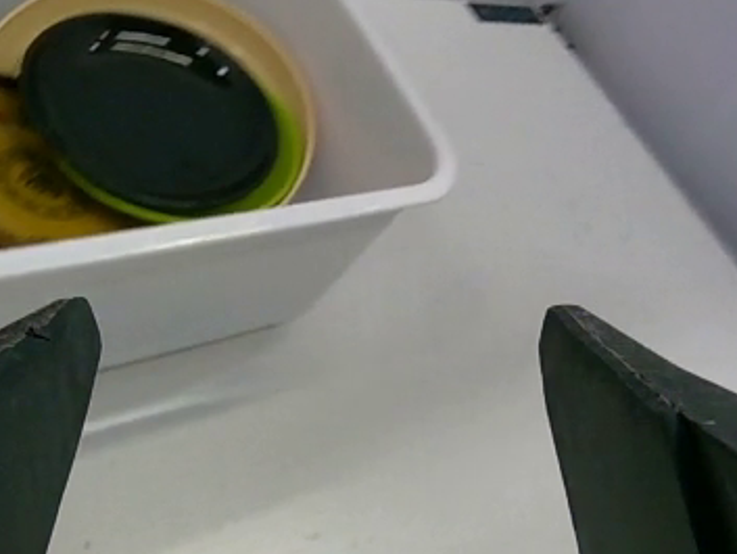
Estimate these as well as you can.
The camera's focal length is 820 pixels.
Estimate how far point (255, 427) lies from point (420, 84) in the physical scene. 0.408 m
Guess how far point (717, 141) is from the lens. 0.879 m
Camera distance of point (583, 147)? 0.829 m
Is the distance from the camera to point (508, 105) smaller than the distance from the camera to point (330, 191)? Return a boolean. False
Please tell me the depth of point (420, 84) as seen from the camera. 0.775 m
